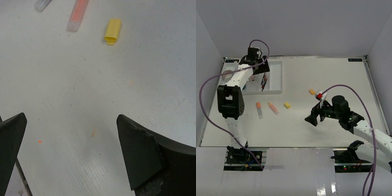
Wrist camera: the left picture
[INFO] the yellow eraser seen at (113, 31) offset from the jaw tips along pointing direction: 19 cm
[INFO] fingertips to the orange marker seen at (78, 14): 25 cm
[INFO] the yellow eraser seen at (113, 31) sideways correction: right 7 cm
